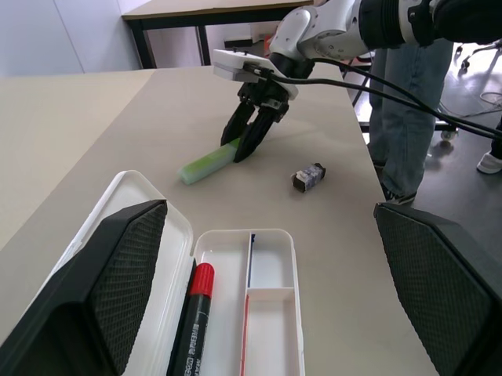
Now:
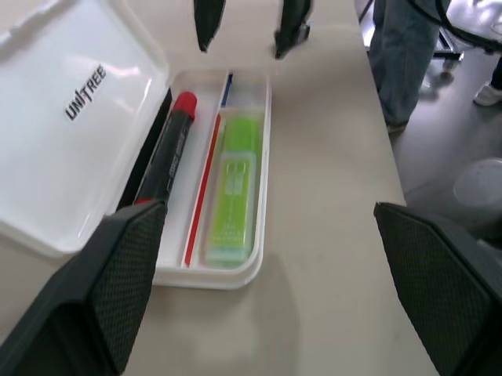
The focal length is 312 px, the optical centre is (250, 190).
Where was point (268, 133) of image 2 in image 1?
[300, 317]
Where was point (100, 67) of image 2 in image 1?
hidden
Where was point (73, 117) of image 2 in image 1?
hidden
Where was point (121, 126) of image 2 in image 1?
[149, 336]
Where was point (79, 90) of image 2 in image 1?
hidden
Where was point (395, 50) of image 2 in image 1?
[396, 131]
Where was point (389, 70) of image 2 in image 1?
[392, 149]
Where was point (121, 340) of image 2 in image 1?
on the gripper
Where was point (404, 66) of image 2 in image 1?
[406, 145]
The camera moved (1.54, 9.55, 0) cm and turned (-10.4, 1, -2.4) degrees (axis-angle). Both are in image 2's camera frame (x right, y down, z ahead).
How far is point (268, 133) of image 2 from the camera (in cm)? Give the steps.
In image 1: (300, 317)
Lens distortion: small
Without the rotation = (300, 317) rotated by (10.4, -1, 2.4) degrees = (288, 256)
Shift in y = 256 − 133 = 123 px
Pixels from centre = 256 − 190 = 66 px
Depth = (focal length × move down − pixels from centre × move ahead) / shift = (312 × 9.55 − 66 × 0) / 123 = (2979.6 − 0) / 123 = 2979.6 / 123 = 24.2 cm
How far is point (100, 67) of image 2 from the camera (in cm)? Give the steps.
In image 1: hidden, so can't triangulate
Depth ≈ 20.0 cm
